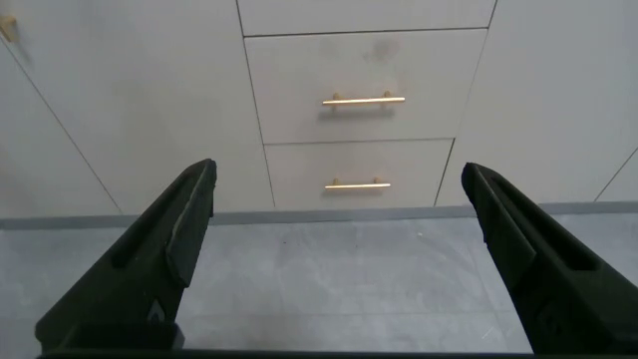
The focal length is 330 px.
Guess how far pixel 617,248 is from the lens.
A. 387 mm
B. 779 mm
B. 779 mm
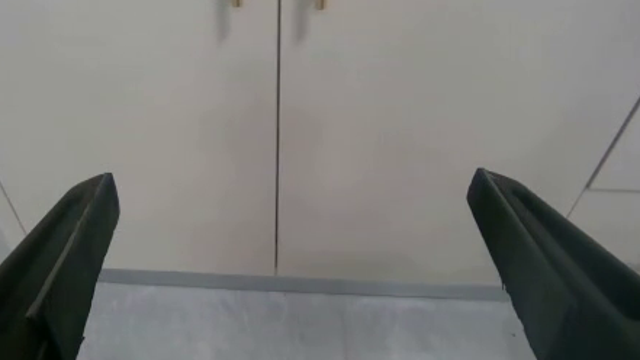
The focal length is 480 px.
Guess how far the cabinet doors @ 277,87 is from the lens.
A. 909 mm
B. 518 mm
B. 518 mm
